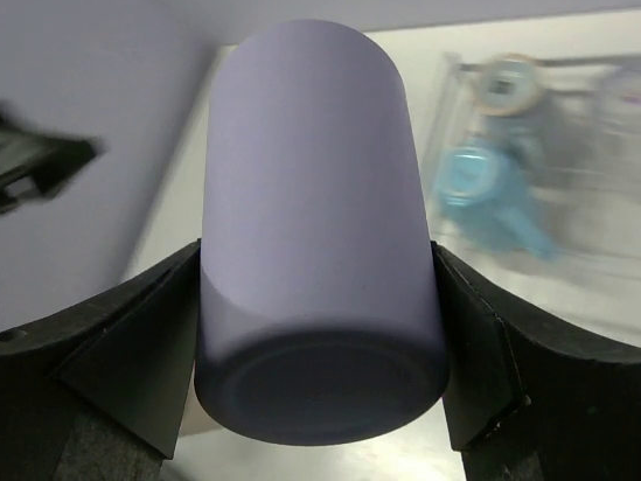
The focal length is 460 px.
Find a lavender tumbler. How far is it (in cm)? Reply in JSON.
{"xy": [321, 346], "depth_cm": 9.9}
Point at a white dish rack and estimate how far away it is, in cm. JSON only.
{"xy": [620, 281], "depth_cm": 43.0}
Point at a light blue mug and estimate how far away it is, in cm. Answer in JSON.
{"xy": [482, 192], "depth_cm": 37.1}
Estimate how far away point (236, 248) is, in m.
0.111
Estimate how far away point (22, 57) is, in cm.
70.5
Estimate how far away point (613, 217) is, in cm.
45.2
